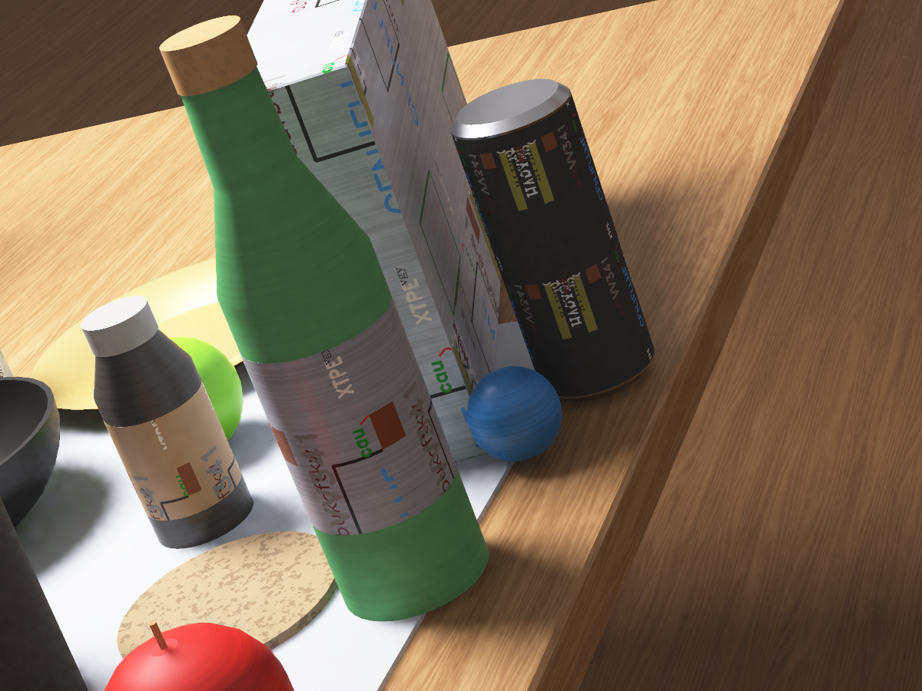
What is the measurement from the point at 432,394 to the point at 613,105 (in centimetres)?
42.2

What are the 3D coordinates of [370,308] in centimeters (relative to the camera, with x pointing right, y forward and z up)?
(-3.3, 72.2, 1.3)

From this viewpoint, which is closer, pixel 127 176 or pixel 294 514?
pixel 294 514

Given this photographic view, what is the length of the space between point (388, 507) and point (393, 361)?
0.055 metres

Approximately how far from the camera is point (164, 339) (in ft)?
2.810

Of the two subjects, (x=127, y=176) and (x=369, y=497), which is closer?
(x=369, y=497)

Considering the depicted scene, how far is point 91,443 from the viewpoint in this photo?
1015 mm

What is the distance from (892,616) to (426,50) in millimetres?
963

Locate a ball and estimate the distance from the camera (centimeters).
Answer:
(514, 413), 82.2 centimeters

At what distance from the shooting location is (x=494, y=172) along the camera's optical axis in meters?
0.829

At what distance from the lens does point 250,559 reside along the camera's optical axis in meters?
0.838

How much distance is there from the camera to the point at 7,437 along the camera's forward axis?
1000 millimetres

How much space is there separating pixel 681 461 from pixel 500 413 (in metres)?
1.355

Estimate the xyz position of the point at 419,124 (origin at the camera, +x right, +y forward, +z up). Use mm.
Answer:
(-19, 918, 101)

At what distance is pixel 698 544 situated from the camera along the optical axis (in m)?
1.996

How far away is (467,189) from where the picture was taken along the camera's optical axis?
39.50 inches

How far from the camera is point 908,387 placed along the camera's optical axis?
213.8cm

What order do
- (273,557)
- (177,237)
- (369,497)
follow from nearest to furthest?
1. (369,497)
2. (273,557)
3. (177,237)
